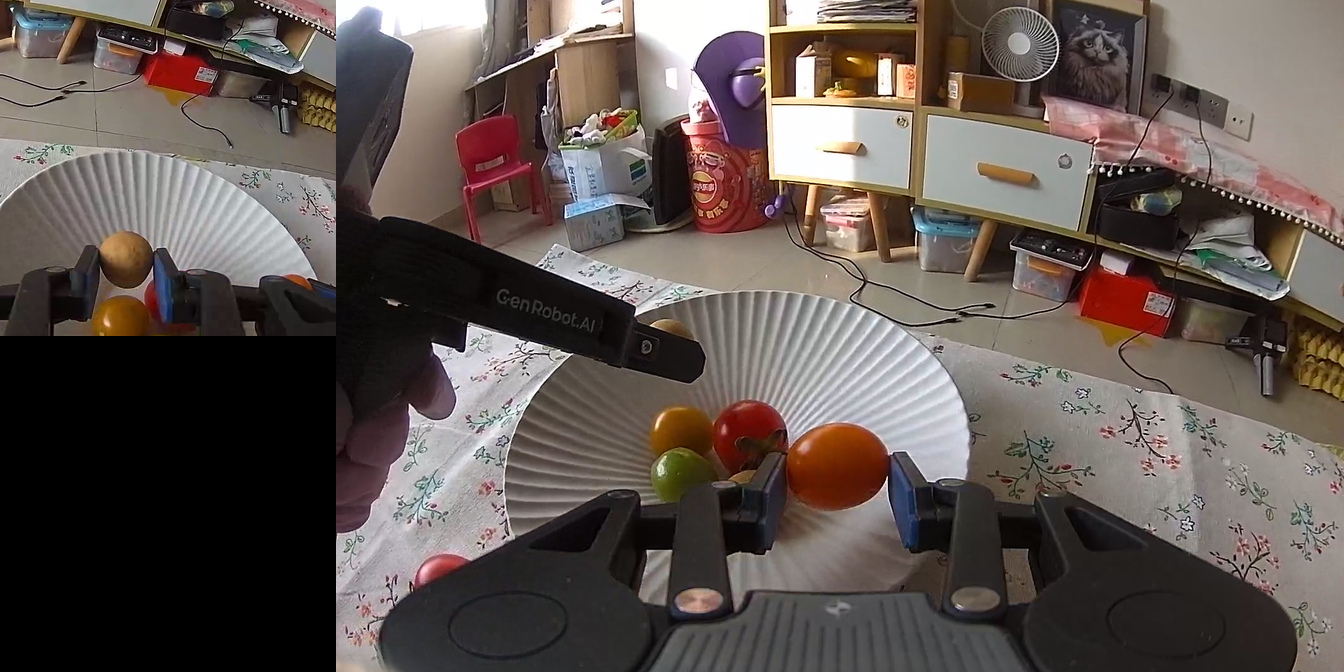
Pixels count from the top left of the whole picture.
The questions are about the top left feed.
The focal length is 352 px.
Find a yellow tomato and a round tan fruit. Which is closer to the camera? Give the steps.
Yellow tomato: pixel (120, 321), depth ≈ 16.4 cm
Round tan fruit: pixel (125, 258), depth ≈ 13.3 cm
Comparison: 13.3 < 16.4
Closer to the camera: round tan fruit
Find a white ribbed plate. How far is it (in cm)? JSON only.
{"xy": [136, 191], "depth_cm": 22.8}
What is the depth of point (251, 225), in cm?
23.1
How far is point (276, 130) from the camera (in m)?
1.157
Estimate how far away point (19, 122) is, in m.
0.810
